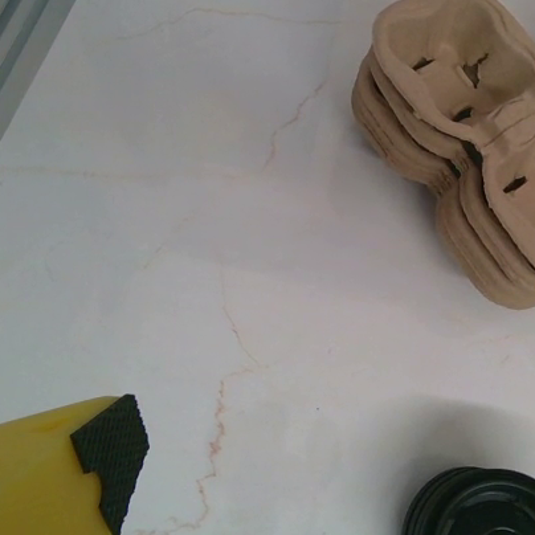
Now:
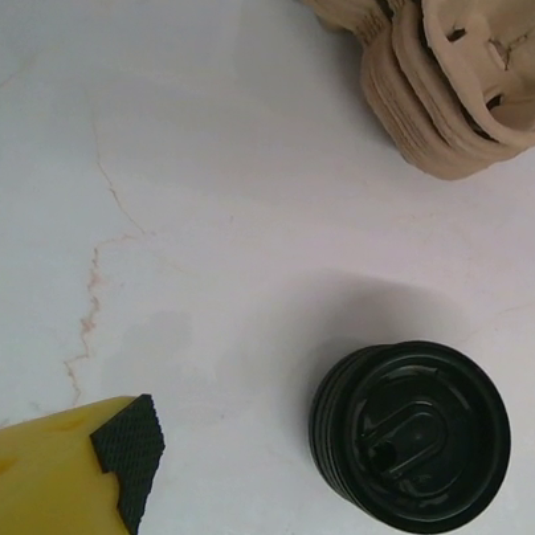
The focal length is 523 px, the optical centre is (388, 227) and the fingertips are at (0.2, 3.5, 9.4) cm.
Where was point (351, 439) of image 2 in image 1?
out of view
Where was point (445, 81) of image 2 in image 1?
[506, 234]
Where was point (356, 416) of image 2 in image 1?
out of view
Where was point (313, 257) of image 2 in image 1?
[401, 383]
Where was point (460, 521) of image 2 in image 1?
out of view
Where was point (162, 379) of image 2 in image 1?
[272, 496]
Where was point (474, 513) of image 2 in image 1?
out of view
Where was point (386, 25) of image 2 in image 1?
[454, 183]
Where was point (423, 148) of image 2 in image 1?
[492, 286]
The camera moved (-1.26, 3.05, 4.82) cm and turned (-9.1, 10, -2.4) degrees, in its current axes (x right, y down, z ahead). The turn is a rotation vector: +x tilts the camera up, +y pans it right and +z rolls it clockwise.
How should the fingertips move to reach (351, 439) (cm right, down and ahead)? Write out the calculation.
Match in image 1: out of view, so can't triangulate
Depth ~ 26.0 cm
Right of the camera ~ -1.9 cm
Down from the camera ~ 10.7 cm
Offset = (right, down, depth) - fingertips = (-1.9, 10.7, 26.0) - (0.2, 3.5, 9.4) = (-2.1, 7.2, 16.6) cm
If I closed now, would that point be between the fingertips? no
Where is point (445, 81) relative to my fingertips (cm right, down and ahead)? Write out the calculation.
Match in image 1: (506, 234)
Lens distortion: small
With the camera's turn undone = (506, 234) rotated by (9.1, -10, 2.4) degrees = (415, 154)
Shift in y = 154 - 81 = 73 px
Pixels from centre = 154 - 227 = -73 px
Depth = (focal length * move down - pixels from centre * move ahead) / shift = (523 * 3.05 - (-73) * 4.82) / 73 = (1595.15 - (-351.86)) / 73 = 1947.01 / 73 = 26.7 cm
Right of the camera = (x - centre x) * depth / focal length = (445 - 388) * 26.7 / 523 = 2.9 cm
Down from the camera = (y - centre y) * depth / focal length = (81 - 227) * 26.7 / 523 = -7.5 cm
Offset = (right, down, depth) - fingertips = (2.9, -7.5, 26.7) - (0.2, 3.5, 9.4) = (2.7, -11.0, 17.3) cm
If I closed now, would that point be between the fingertips? no
